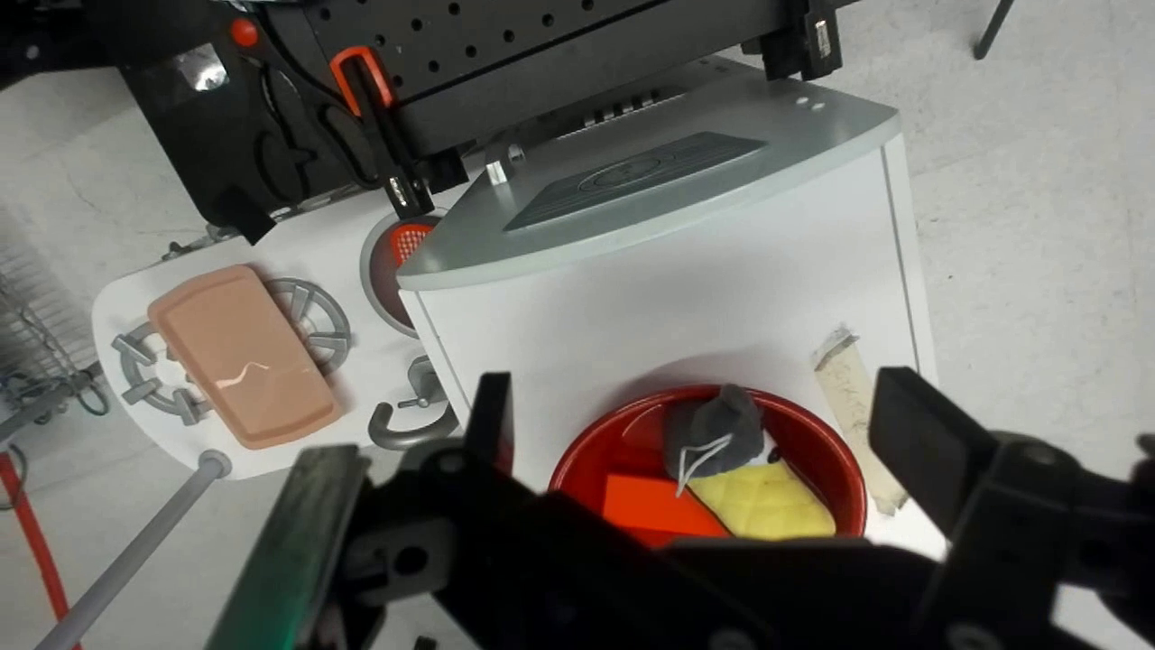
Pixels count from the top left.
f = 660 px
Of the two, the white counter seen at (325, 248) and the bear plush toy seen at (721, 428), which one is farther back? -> The white counter.
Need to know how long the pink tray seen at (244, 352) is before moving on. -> About 226 mm.
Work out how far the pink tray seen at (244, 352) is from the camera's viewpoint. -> About 786 mm.
